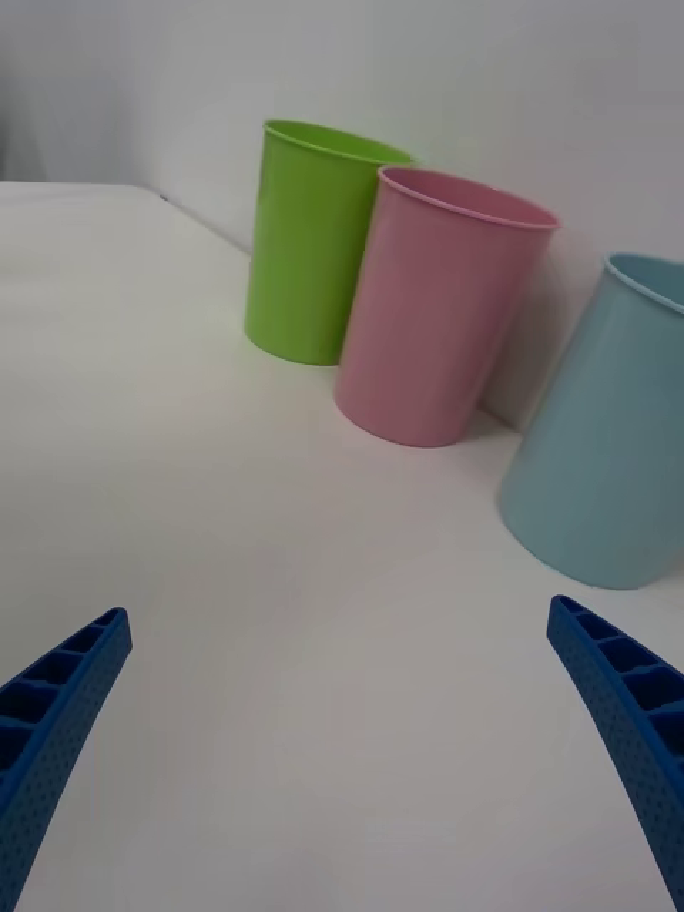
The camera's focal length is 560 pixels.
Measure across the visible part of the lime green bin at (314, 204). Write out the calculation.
Real span ≈ 26.2 cm
Edges: (263, 348), (342, 132)
Span in pixels = √((342 − 263)² + (348 − 132)²) = 230 px
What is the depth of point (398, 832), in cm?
27.6
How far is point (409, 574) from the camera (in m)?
0.418
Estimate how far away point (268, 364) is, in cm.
62.1
